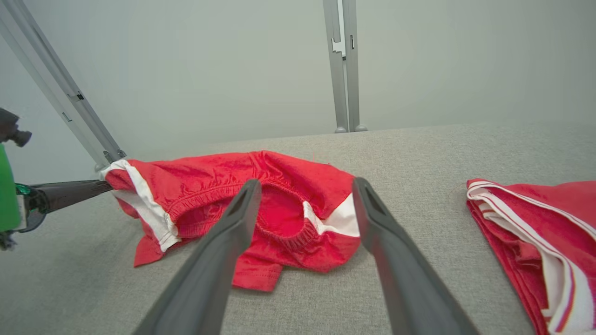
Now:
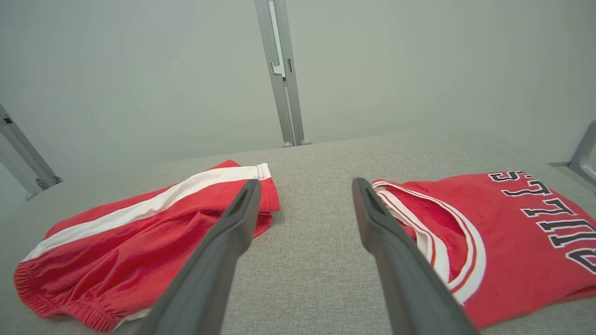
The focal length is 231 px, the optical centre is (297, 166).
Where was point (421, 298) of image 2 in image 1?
on the gripper
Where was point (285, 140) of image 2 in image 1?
[338, 125]
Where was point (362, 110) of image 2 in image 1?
[431, 94]
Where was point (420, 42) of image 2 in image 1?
[513, 13]
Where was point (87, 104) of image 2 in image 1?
[148, 82]
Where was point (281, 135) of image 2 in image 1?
[335, 118]
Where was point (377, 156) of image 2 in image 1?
[463, 149]
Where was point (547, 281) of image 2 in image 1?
out of view
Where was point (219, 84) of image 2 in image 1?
[273, 63]
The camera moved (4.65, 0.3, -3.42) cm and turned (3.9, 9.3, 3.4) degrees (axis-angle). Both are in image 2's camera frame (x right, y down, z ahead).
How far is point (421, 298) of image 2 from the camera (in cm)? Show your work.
In image 1: it moves with the camera, so can't triangulate
Estimated depth ~ 6.0 cm
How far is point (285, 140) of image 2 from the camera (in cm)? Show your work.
In image 1: (338, 125)
Lens distortion: small
With the camera's turn undone = (338, 125) rotated by (-3.9, -9.3, -3.4) degrees = (298, 140)
Disparity in x = 298 - 285 = 13 px
Pixels from centre = 298 - 297 = 1 px
Depth = (focal length * move right - pixels from centre * move ahead) / disparity = (231 * 4.65 - 1 * (-3.42)) / 13 = (1074.15 - (-3.42)) / 13 = 1077.57 / 13 = 82.9 cm
